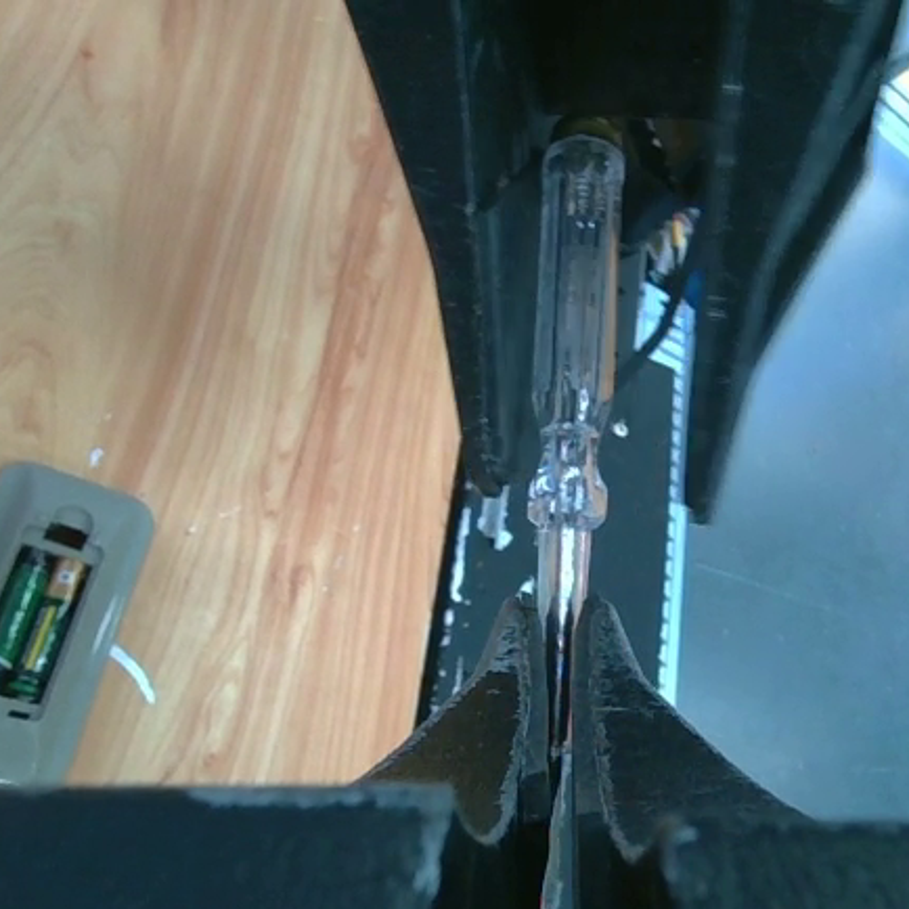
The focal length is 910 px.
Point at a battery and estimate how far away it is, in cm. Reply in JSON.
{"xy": [28, 685], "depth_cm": 26.5}
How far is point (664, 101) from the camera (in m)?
0.158
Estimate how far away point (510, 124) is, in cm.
13.9
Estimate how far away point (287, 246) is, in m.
0.379
